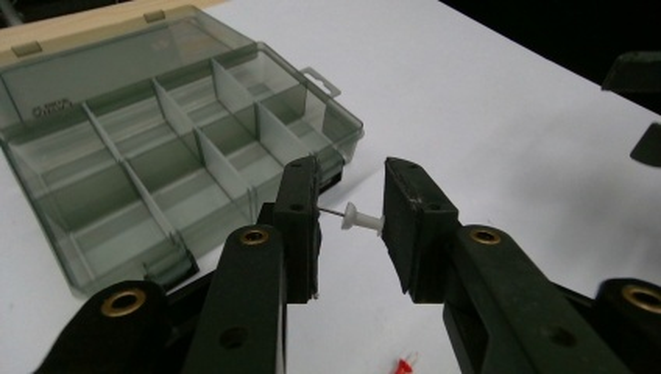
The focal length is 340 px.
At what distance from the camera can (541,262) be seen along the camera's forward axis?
0.804ft

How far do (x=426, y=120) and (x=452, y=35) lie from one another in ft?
0.593

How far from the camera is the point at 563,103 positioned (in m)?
0.369

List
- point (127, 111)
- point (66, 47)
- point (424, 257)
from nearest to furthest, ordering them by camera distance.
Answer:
point (424, 257) < point (127, 111) < point (66, 47)

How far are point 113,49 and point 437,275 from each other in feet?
1.174

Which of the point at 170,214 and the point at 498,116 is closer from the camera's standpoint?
the point at 170,214

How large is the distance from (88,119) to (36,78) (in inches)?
3.51

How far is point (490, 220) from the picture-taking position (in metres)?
0.261

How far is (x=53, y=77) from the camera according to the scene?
10.89 inches

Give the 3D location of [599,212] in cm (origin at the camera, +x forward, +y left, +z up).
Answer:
(28.2, -22.6, -2.1)

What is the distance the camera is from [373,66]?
363 mm

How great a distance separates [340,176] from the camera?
25.4cm

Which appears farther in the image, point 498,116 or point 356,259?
point 498,116

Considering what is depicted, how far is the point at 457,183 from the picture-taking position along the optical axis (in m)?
0.280

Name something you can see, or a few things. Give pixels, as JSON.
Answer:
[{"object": "white pushpin", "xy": [359, 217]}]

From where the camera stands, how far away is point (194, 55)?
31.6cm

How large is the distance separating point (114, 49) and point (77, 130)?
11.8 centimetres

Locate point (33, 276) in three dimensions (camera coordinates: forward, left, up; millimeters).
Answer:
(194, 172, -52)
